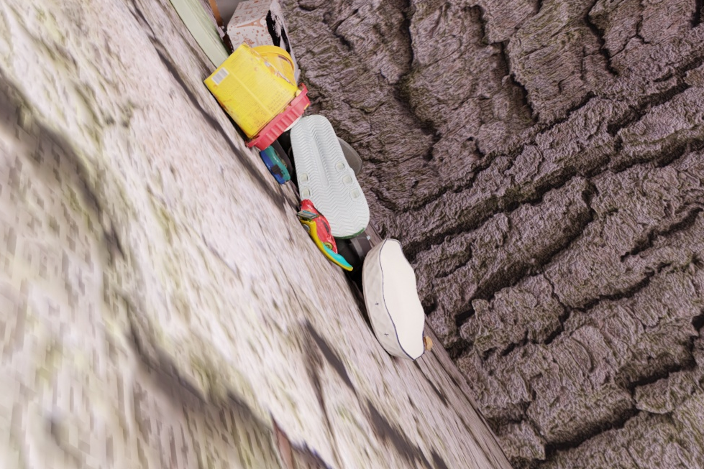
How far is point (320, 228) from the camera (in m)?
1.04
